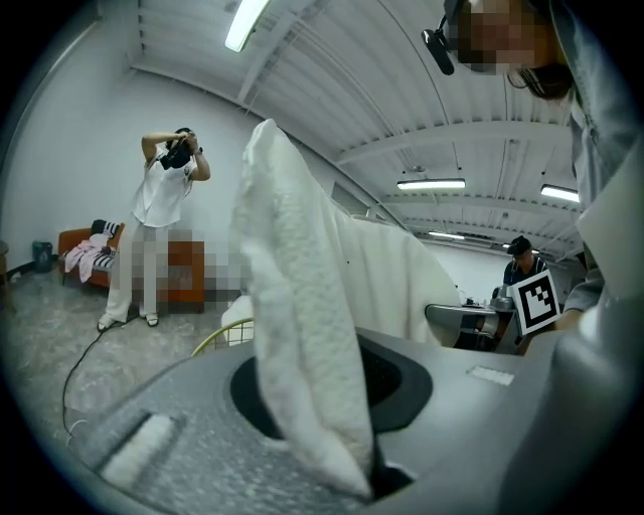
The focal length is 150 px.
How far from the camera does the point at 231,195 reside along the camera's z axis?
1.799 metres

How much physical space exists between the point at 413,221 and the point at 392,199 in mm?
1546

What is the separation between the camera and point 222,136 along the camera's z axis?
150.8cm

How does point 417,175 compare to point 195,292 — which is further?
point 417,175

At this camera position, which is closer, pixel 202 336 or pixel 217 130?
pixel 202 336

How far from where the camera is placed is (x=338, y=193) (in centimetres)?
310.2

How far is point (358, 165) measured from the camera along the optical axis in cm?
278.6

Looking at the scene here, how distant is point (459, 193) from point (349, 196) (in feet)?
7.778

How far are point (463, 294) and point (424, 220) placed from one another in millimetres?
2840

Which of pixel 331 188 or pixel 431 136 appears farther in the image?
pixel 331 188

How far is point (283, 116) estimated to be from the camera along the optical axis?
180.9cm

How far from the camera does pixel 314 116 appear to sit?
1.773 meters

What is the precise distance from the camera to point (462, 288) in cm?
397.5

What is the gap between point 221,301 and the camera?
1.702 meters

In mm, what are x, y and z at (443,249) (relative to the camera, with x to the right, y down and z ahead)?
(4174, -170, 4511)

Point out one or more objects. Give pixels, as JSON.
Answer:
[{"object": "cushion", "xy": [303, 333]}, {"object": "person", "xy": [162, 232]}]

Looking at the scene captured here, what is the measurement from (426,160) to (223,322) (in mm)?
3307

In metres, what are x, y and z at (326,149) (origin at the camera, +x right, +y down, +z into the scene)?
(0.049, -1.918, 2.430)
